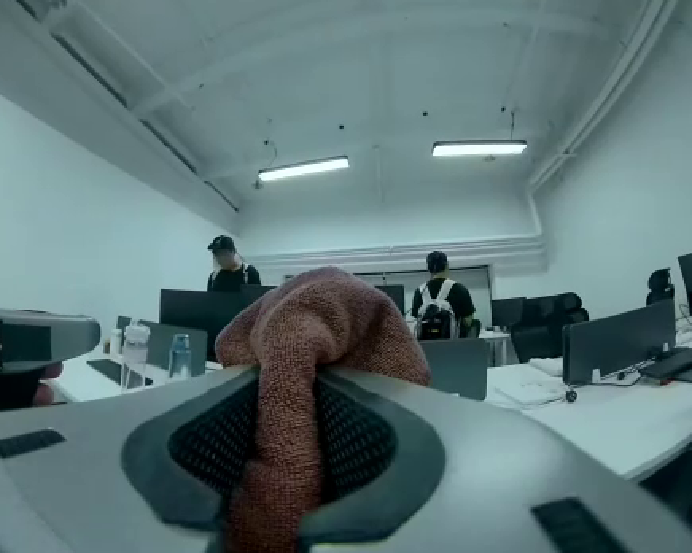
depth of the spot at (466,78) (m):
2.09
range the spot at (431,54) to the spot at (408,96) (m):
0.56
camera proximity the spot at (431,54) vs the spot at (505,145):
spot at (431,54)
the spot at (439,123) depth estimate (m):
2.75
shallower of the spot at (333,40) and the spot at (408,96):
spot at (333,40)
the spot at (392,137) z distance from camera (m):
2.81
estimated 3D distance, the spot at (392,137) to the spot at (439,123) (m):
0.68
